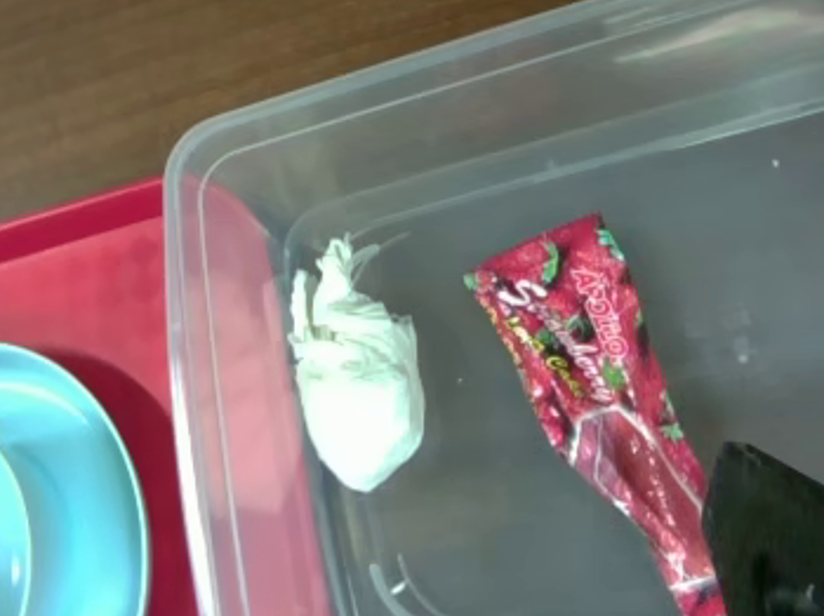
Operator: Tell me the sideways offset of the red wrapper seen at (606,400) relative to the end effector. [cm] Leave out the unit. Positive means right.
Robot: 9.1
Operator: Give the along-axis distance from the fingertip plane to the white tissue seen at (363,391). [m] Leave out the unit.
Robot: 0.140
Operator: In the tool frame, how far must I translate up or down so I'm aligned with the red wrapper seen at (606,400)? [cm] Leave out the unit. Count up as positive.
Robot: -10.1
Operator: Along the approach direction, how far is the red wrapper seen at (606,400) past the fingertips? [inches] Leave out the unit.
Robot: 5.4
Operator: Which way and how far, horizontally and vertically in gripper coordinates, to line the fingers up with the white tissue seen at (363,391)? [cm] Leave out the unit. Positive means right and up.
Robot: [0.8, -9.9]
